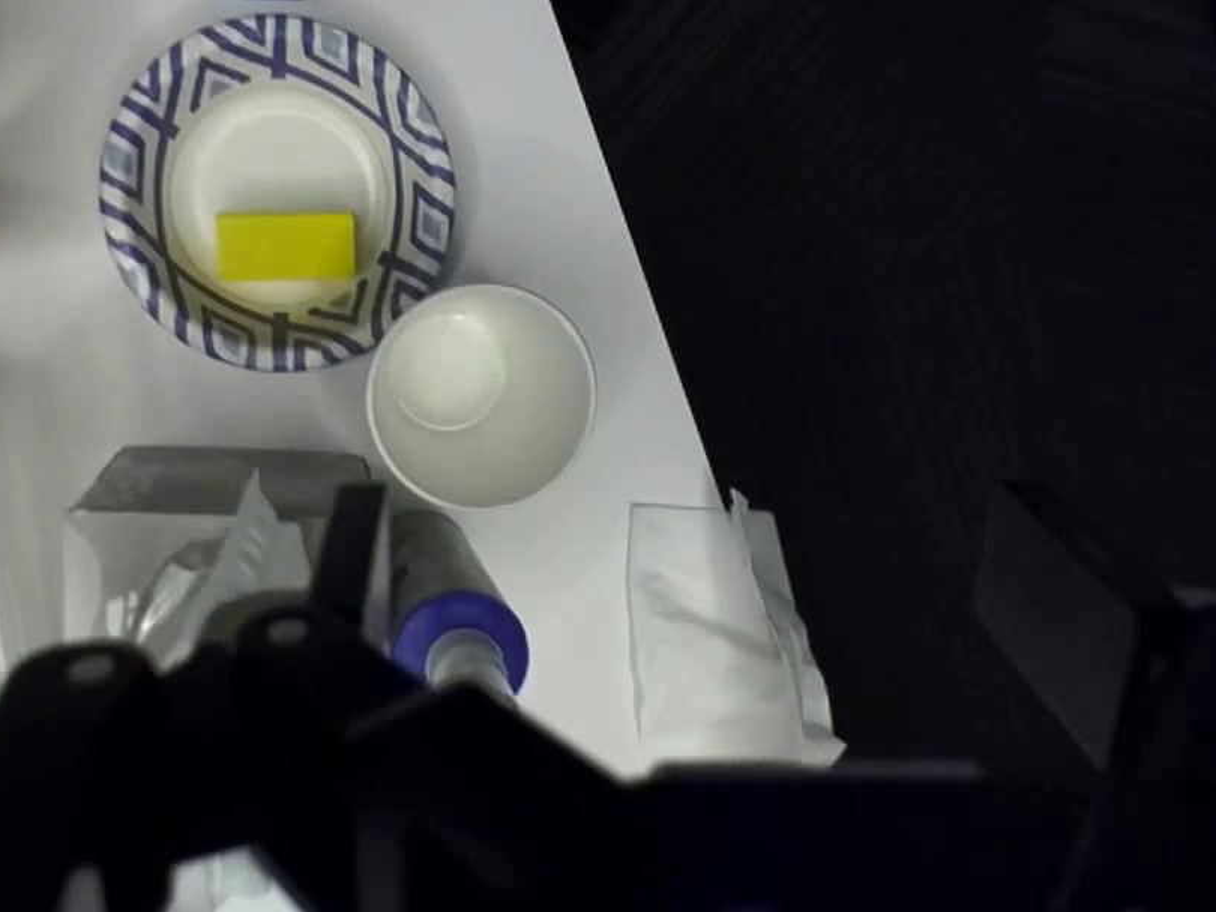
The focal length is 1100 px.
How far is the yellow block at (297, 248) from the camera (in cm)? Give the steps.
Physical size: about 6.1 cm
Endpoints: (215, 248), (355, 248)
Apparent size = 355 - 215 = 140 px
Distance = focal length * physical size / apparent size = 1100 * 6.1 / 140 = 47.9 cm
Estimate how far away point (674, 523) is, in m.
0.565
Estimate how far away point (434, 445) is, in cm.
49.7
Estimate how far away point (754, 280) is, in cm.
138.7
